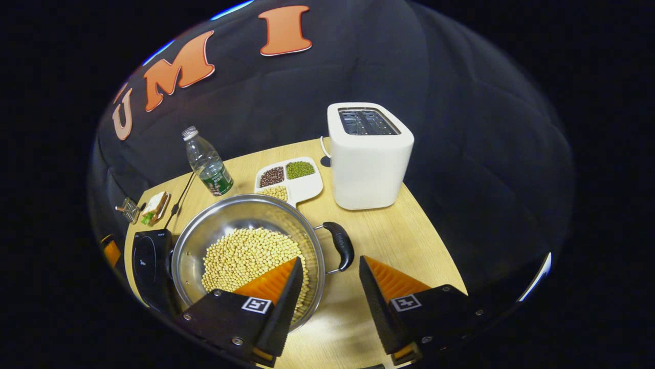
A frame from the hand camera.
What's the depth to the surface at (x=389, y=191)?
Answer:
10.8 inches
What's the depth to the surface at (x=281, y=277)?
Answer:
4.4 inches
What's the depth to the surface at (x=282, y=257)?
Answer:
9.8 inches
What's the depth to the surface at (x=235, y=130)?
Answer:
19.3 inches
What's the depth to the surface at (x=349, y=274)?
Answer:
9.3 inches
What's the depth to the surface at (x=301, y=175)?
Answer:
15.5 inches
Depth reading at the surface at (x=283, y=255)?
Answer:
9.9 inches
